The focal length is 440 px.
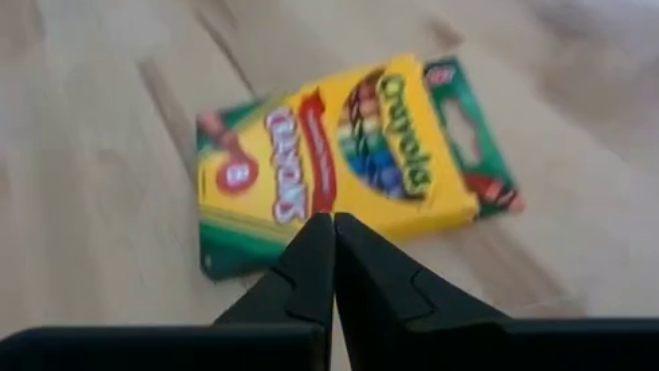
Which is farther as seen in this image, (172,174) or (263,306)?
(172,174)

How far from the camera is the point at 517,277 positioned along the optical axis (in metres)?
0.143

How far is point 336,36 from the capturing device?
20.6 cm

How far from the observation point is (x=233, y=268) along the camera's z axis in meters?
0.160

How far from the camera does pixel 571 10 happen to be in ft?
0.595

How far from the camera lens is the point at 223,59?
21.9 cm

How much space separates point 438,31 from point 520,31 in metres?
0.033

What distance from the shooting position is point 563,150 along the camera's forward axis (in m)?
0.157

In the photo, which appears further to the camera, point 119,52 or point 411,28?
point 119,52

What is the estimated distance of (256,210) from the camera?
0.535 ft

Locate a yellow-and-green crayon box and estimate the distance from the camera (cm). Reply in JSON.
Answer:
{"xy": [348, 165], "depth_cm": 16.2}

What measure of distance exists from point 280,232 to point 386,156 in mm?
47

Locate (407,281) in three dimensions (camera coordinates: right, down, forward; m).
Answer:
(0.013, 0.016, 0.073)

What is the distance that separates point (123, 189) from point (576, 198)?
182 mm

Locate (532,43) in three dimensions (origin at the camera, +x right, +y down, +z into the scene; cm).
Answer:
(8.1, -5.7, 17.9)

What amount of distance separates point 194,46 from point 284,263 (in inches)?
7.30

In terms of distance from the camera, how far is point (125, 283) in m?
0.175

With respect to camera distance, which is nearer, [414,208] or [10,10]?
[414,208]
